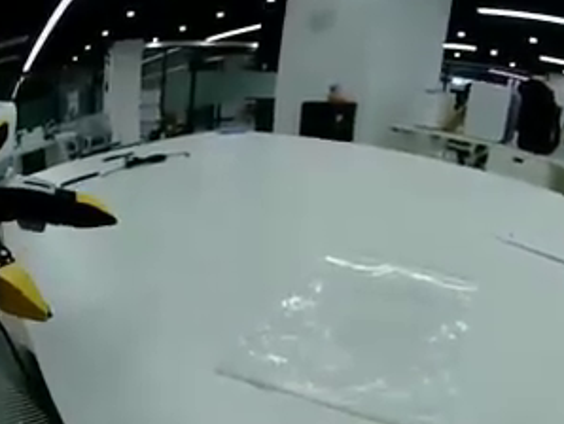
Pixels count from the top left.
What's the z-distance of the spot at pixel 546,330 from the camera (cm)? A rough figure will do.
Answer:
31 centimeters
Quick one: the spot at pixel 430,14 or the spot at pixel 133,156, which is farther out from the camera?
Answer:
the spot at pixel 430,14
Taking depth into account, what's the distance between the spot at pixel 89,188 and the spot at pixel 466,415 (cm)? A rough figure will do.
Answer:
97 centimeters
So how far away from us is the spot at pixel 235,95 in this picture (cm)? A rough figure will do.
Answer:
522 centimeters
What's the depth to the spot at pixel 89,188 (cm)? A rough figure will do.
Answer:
94 centimeters
